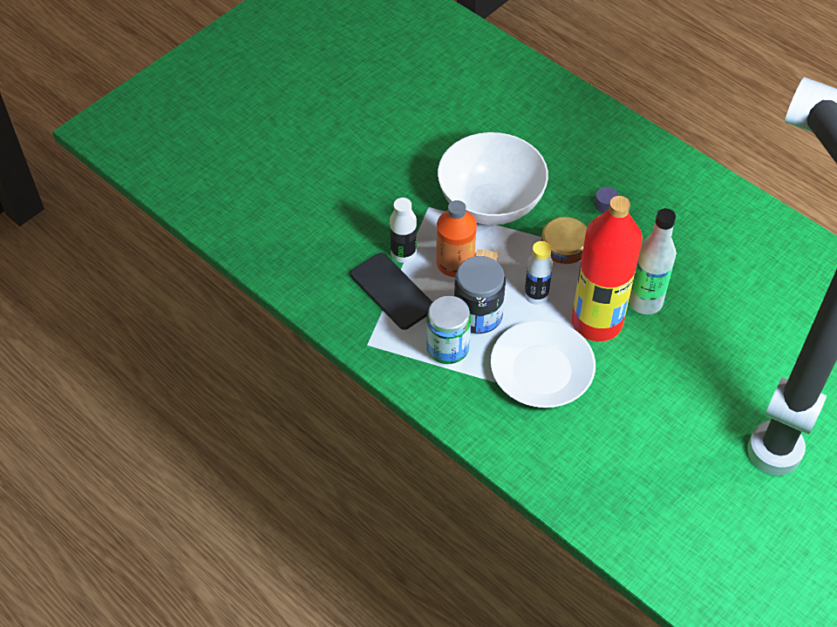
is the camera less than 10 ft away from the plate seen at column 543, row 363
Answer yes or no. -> yes
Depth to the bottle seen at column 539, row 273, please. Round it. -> The camera is separated from the bottle seen at column 539, row 273 by 7 ft.
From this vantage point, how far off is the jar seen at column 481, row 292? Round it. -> The distance from the camera to the jar seen at column 481, row 292 is 7 ft.
